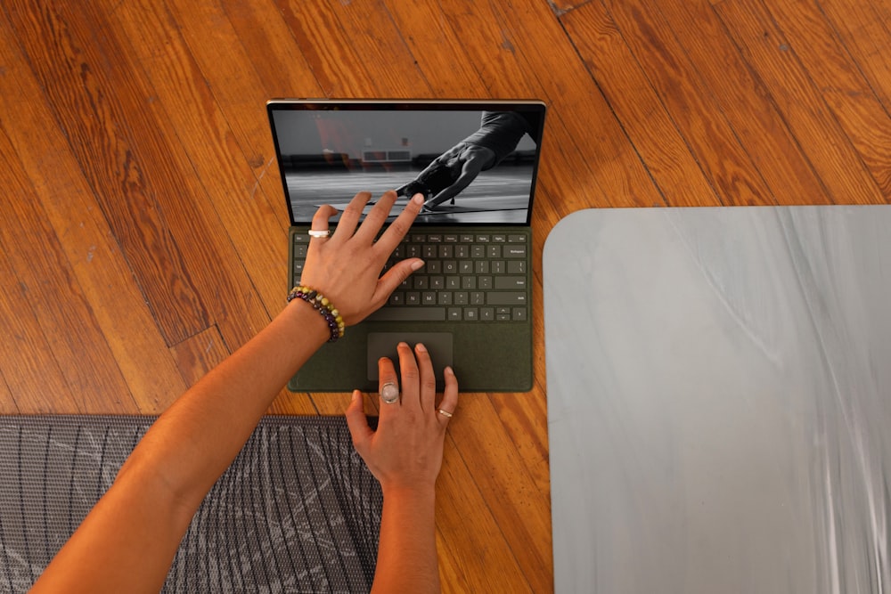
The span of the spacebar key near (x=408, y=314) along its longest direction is 9.3 cm.
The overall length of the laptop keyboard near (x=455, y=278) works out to 27.6 cm.
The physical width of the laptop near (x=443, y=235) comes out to 30.4 cm.
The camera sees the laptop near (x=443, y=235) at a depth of 82.0 cm.
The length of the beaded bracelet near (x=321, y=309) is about 6.7 cm.
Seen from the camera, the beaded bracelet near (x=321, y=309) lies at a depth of 73.2 cm.
